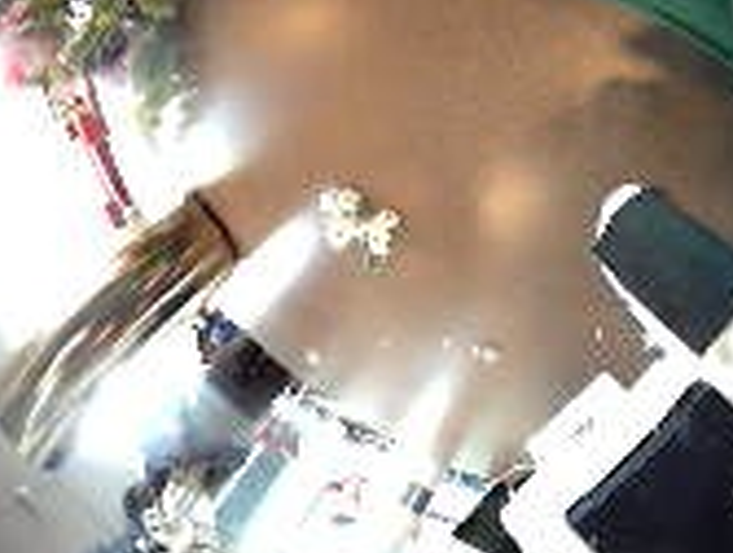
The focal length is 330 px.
Compare pixel x=195, y=291 with pixel x=287, y=463: which one is closer to the camera? -> pixel x=195, y=291
Compute the depth of pixel x=322, y=467 in camera coordinates. Use inches. No need to be exact. Leave out the unit. -> 201
Pixel x=340, y=388 and pixel x=199, y=274: which of them is farther from the lens? -> pixel x=340, y=388
distance camera pixel x=247, y=384
Use inches. No need to be exact. Leave out the unit. -> 72
Where along the depth axis is pixel x=493, y=265, counting from the camera in inches? No need to be exact. Leave out the unit. -> 5
